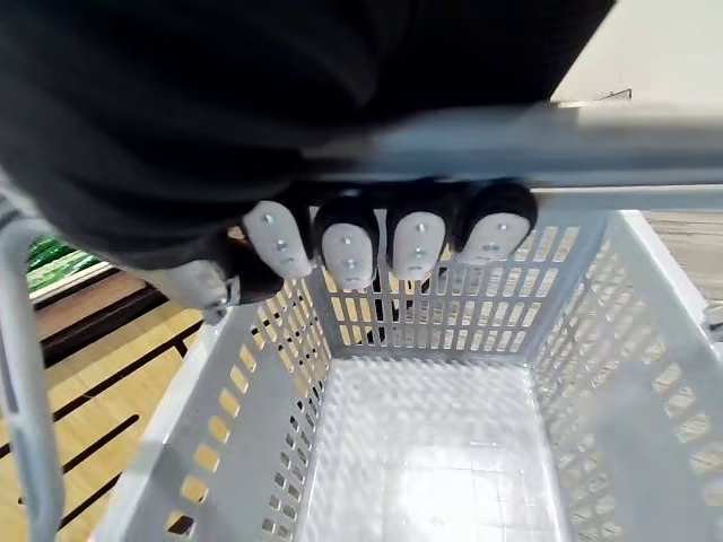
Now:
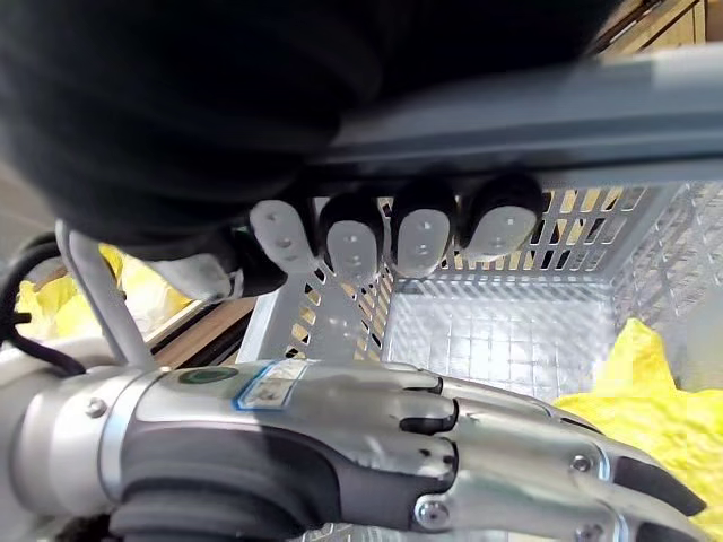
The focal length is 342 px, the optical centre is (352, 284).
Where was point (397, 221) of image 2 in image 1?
on the gripper
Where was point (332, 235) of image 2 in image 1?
moved
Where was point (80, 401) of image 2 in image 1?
out of view
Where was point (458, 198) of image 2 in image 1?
on the gripper
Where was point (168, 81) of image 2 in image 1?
on the gripper
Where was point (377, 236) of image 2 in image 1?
on the gripper
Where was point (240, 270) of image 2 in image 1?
on the gripper
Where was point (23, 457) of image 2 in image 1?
out of view
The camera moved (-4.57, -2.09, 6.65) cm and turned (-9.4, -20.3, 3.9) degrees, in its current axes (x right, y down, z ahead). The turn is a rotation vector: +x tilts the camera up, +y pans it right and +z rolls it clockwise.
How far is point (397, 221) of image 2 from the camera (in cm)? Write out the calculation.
Match in image 1: it moves with the camera, so can't triangulate
Estimated depth ≈ 8.2 cm
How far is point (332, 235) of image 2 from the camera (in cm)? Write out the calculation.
Match in image 1: it moved, so can't triangulate
Estimated depth ≈ 8.3 cm
